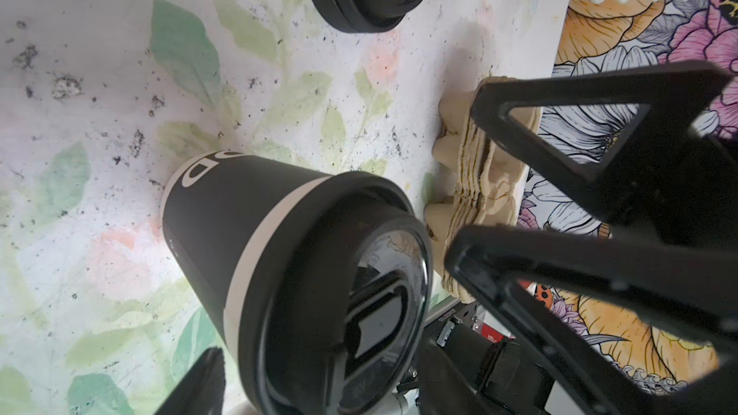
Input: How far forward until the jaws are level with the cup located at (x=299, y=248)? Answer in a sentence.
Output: Counting only the direction the gripper points, the cup located at (x=299, y=248) is ahead of the jaw tips by 0.9 in.
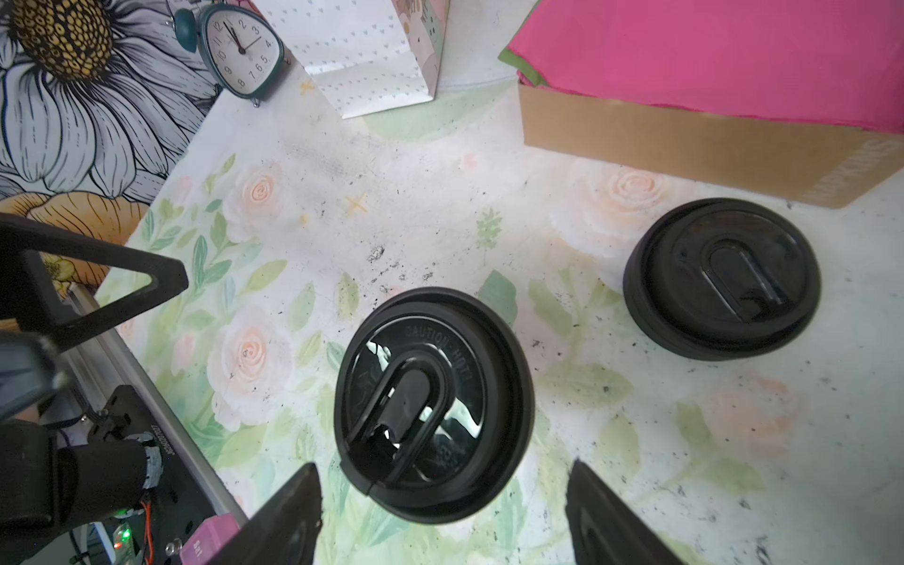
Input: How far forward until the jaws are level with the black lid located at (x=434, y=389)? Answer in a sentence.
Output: Counting only the direction the gripper points, the black lid located at (x=434, y=389) is ahead of the jaw tips by 1.3 in.
